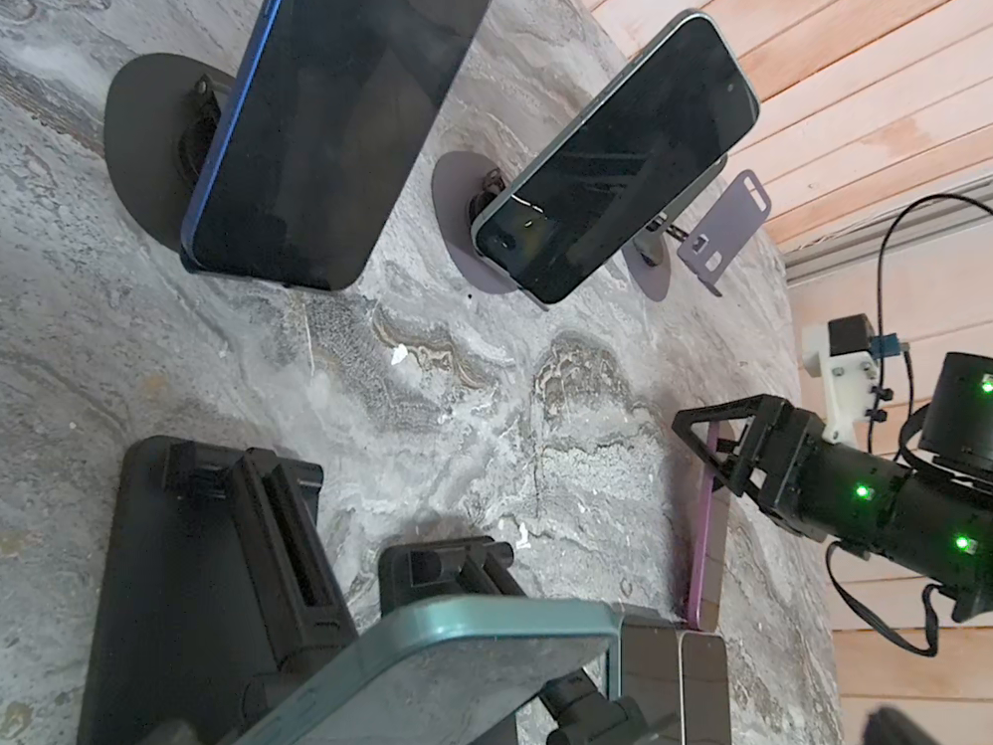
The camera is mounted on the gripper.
With col = 1 - int(2 * x / width), which index would the purple phone get, column 0 or column 1?
(a) column 0
(b) column 1
a
Is the claim 'the purple phone is not on the left side of the photo' correct?
(a) yes
(b) no
a
